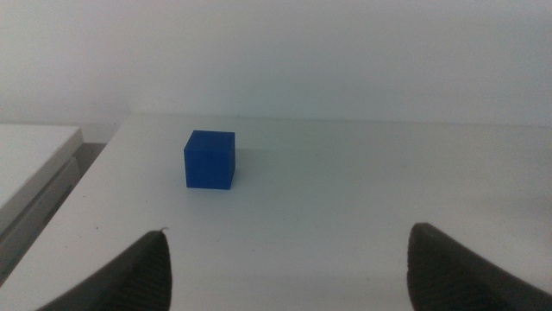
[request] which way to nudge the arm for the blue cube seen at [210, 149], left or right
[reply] left
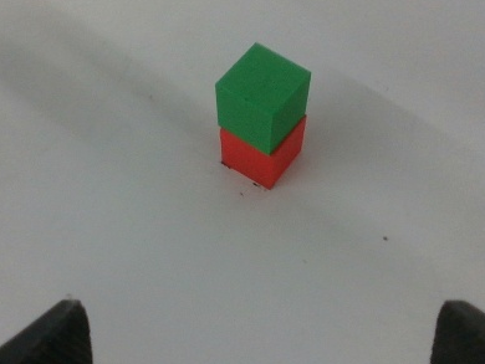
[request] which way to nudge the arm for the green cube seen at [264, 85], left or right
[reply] right
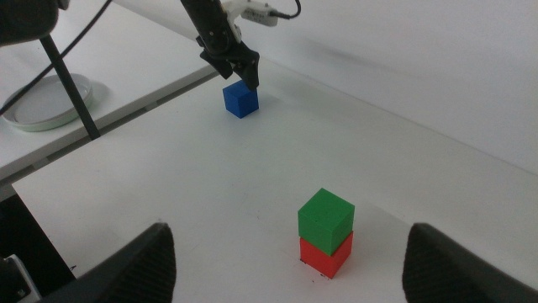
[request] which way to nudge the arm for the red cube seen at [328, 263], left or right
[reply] right
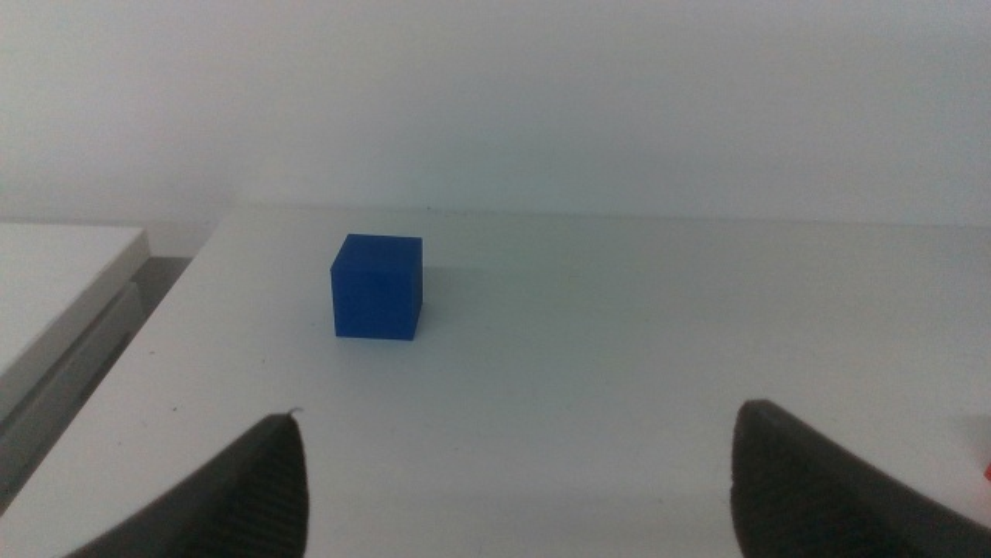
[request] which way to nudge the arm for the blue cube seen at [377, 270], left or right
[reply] left
